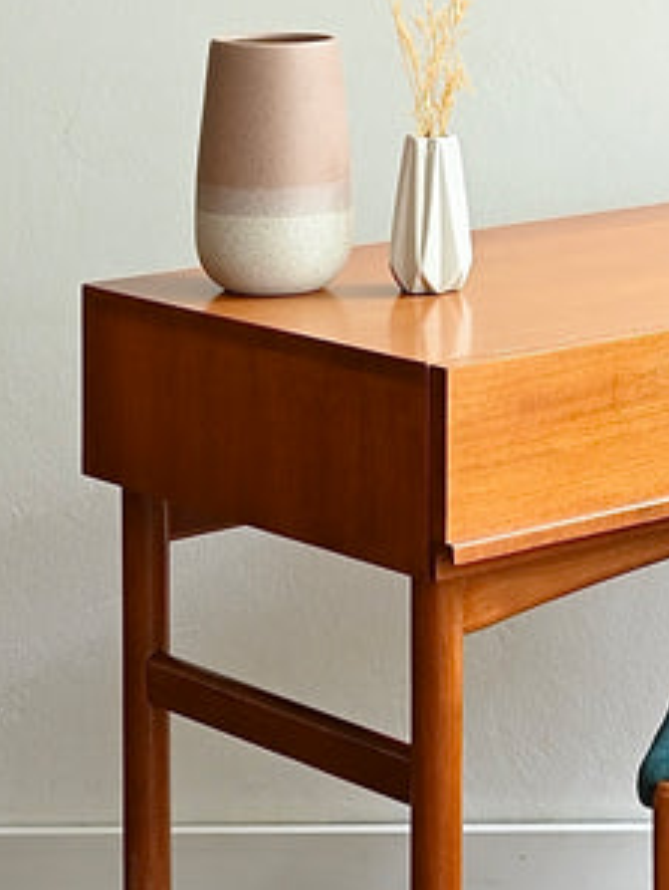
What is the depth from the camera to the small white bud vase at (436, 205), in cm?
202.9
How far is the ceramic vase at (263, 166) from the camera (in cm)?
198.4
